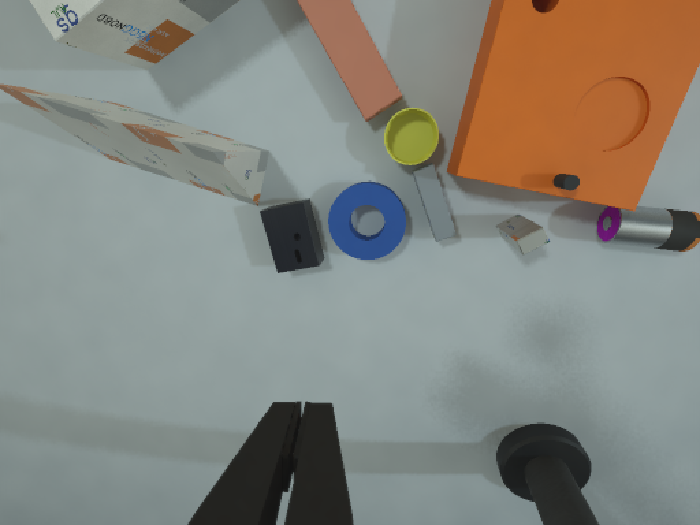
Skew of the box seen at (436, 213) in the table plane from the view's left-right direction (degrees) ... 69
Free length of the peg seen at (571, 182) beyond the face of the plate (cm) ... 1.7
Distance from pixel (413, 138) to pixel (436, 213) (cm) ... 6.7
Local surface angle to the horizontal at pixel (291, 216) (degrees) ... 0
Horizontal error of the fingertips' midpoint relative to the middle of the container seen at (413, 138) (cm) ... 9.2
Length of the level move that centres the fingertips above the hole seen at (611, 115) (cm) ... 19.5
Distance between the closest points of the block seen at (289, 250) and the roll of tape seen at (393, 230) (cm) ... 1.5
